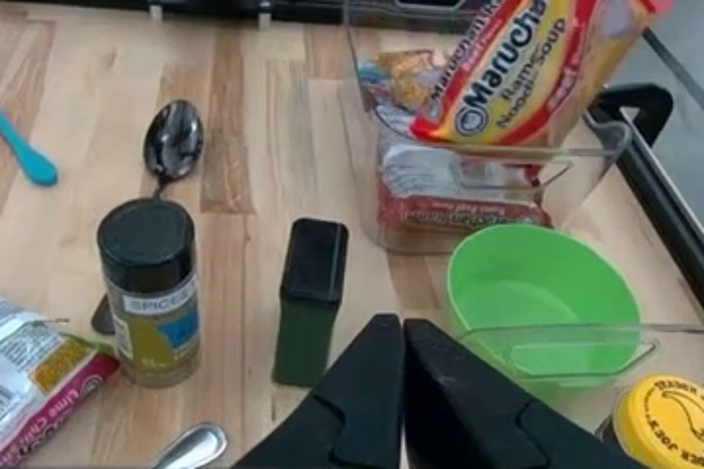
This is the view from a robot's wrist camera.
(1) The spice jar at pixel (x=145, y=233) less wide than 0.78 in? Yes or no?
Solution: no
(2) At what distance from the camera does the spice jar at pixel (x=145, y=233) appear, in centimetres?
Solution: 29.2
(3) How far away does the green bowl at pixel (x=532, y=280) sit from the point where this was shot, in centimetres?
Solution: 43.8
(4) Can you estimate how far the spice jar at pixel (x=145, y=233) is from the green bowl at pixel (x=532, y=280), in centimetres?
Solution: 26.7
